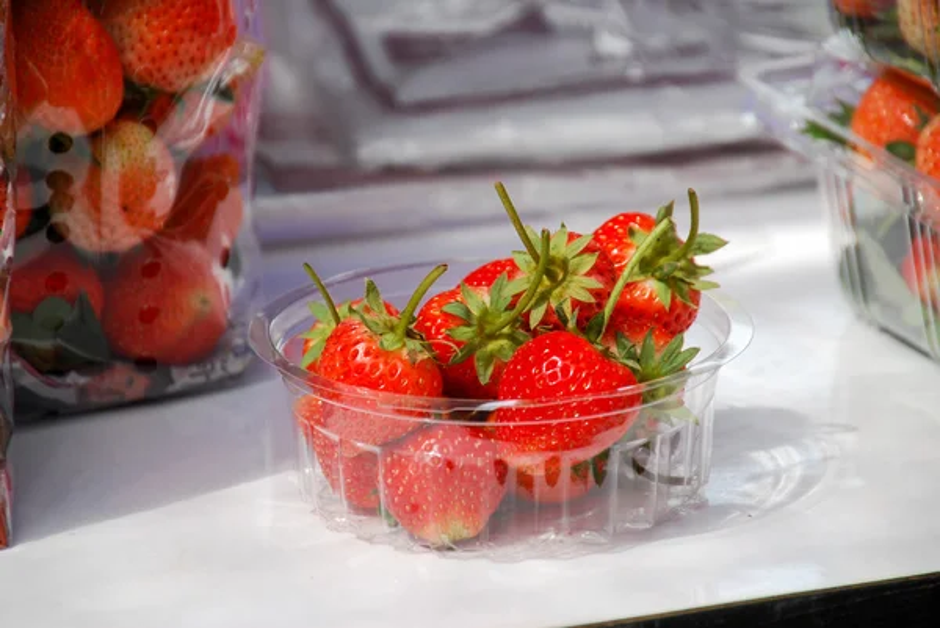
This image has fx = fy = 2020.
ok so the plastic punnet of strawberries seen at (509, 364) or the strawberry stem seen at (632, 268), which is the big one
The plastic punnet of strawberries
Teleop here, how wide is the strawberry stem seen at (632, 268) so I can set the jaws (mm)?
3 mm
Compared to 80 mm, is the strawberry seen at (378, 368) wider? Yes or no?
No
